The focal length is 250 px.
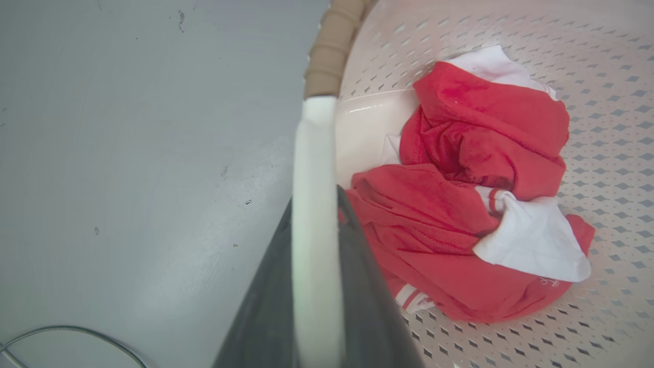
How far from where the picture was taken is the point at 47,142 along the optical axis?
250 millimetres

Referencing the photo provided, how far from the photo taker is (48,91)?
0.25 meters

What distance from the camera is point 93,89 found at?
25.2 cm
